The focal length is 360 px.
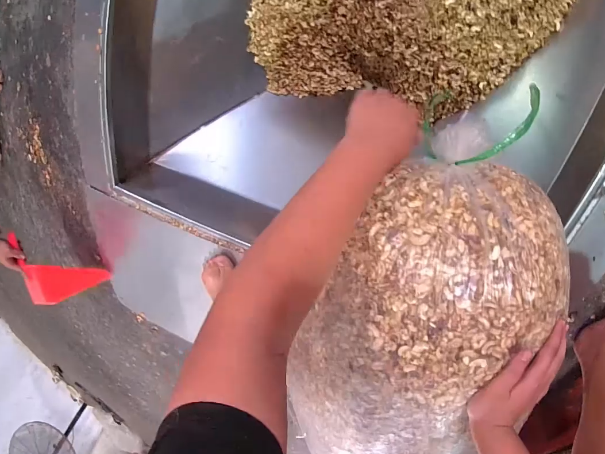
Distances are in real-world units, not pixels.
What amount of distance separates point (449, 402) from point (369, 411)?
0.331ft

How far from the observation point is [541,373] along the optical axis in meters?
0.308

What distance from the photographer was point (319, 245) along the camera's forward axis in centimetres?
31.8

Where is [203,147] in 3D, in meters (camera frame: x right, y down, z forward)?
(-0.248, -0.192, 0.838)

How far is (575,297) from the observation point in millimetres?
473

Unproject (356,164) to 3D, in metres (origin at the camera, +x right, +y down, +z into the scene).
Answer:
(0.054, -0.064, 0.359)

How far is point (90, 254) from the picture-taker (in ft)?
3.172

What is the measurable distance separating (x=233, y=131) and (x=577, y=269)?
797 millimetres

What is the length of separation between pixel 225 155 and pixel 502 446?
787 mm

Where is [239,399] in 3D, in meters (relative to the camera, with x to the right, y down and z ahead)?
(-0.049, 0.118, 0.224)

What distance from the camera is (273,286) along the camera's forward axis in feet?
0.949

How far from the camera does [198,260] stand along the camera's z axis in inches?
29.16

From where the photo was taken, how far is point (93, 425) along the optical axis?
2.124 meters

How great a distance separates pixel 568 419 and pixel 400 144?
0.732 metres

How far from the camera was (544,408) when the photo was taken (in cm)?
60.2

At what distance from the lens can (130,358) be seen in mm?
1300
